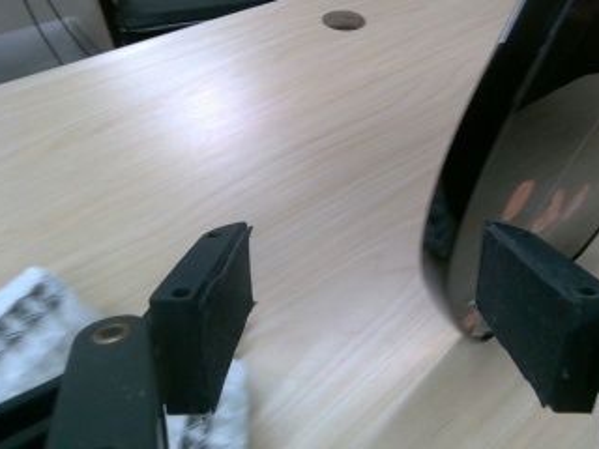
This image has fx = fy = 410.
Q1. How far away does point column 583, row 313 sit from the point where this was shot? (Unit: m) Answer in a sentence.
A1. The distance from the camera to point column 583, row 313 is 0.06 m.

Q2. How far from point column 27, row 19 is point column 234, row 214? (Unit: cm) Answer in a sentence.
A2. The 3D distance between point column 234, row 214 and point column 27, row 19 comes to 135 cm.

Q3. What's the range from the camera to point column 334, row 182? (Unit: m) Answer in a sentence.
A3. The z-distance from the camera to point column 334, row 182 is 0.30 m.

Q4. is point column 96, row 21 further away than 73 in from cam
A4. Nope

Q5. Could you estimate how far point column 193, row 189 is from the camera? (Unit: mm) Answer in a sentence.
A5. Seen from the camera, point column 193, row 189 lies at a depth of 294 mm.

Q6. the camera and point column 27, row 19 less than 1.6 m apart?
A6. Yep

